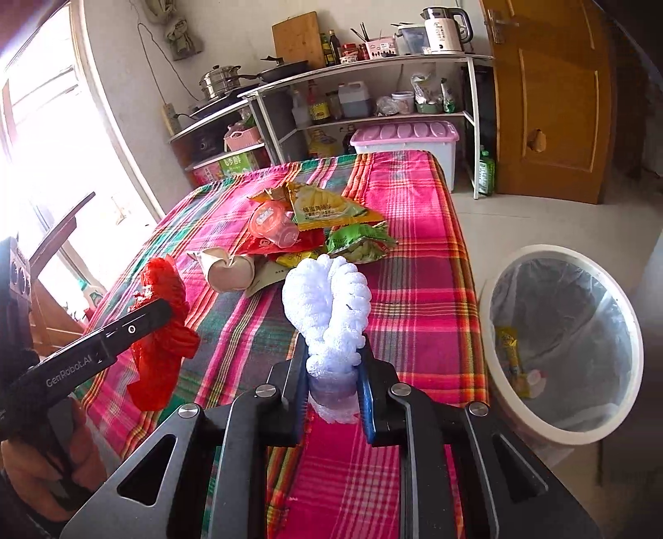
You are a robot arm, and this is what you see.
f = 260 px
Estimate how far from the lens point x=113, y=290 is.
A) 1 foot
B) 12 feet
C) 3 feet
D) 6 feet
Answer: A)
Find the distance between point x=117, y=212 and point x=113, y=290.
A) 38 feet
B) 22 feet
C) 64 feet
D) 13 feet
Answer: D)
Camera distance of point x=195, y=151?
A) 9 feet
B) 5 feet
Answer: B)
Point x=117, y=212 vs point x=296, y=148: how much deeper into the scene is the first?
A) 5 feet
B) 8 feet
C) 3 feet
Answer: A)
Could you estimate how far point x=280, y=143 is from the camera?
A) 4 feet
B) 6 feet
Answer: A)
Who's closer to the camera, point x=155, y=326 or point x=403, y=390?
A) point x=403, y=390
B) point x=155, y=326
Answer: A)
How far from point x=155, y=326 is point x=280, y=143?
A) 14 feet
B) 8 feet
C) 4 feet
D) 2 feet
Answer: C)
